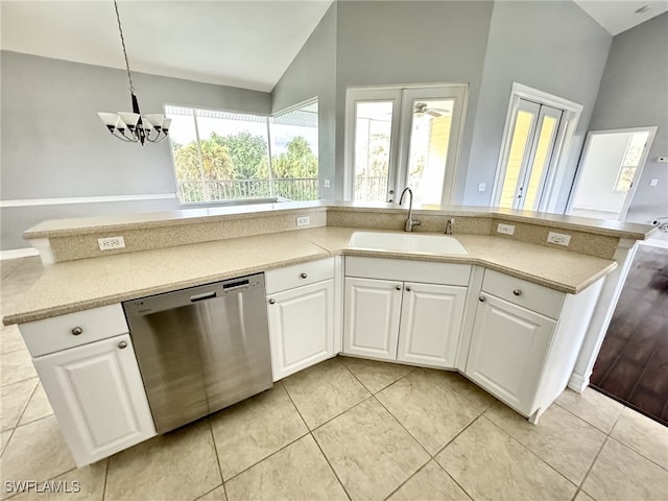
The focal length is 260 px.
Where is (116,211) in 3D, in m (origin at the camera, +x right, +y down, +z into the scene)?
(-3.71, -0.67, 4.42)

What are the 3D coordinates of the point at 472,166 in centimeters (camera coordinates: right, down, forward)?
(172, -104, 322)

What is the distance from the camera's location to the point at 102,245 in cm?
143

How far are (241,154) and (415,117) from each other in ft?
12.5

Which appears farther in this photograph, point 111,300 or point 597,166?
point 597,166

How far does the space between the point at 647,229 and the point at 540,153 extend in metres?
3.32

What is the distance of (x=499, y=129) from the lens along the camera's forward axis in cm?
326

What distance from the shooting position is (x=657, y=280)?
3367mm

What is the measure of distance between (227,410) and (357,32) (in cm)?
391

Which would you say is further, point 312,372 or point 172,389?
point 312,372

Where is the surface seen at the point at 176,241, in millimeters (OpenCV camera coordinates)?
(-976, -55, 1610)

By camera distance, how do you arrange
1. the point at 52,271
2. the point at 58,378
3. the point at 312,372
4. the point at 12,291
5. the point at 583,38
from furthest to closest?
the point at 583,38
the point at 12,291
the point at 312,372
the point at 52,271
the point at 58,378

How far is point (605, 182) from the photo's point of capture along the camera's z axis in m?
6.82

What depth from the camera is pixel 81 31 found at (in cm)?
328

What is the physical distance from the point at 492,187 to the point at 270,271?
3.41 meters

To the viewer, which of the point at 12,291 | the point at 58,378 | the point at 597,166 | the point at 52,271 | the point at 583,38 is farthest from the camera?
the point at 597,166

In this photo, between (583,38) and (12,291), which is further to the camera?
(583,38)

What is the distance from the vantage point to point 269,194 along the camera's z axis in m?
6.06

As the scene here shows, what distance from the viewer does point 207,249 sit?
1548mm

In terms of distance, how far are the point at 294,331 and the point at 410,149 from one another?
286 centimetres

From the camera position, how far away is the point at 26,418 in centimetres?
148

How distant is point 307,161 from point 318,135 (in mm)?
1456

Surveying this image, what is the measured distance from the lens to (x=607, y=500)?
1.11m
